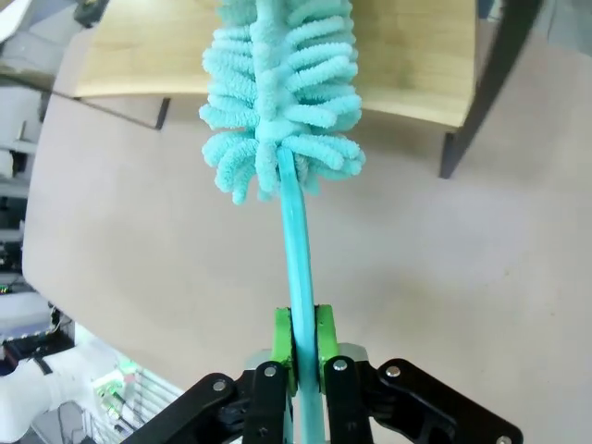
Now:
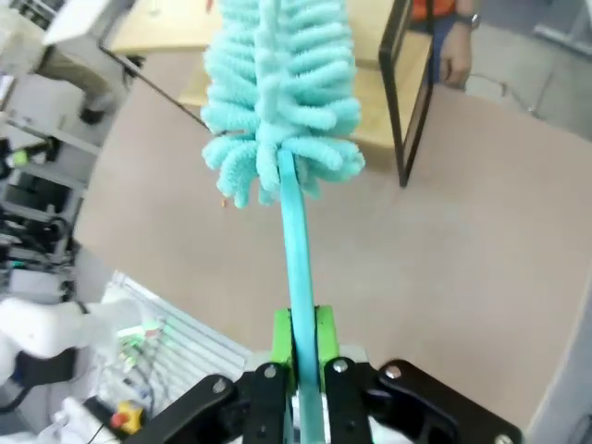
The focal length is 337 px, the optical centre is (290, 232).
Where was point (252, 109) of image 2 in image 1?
moved
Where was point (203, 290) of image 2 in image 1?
[165, 344]
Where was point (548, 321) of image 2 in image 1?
out of view
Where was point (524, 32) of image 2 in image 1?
out of view
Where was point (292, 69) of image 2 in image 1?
moved
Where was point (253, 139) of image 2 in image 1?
moved
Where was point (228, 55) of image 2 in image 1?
moved
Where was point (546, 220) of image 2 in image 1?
out of view
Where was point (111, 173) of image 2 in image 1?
[43, 196]
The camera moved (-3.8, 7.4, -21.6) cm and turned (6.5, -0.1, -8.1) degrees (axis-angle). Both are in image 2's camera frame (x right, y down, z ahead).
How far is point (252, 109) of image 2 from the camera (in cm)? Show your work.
Match in image 1: it moved, so can't triangulate
Depth by eye: about 15.4 cm
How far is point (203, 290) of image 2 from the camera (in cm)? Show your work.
Match in image 1: (165, 344)
Lens distortion: too large to triangulate
Depth by eye: about 66.1 cm
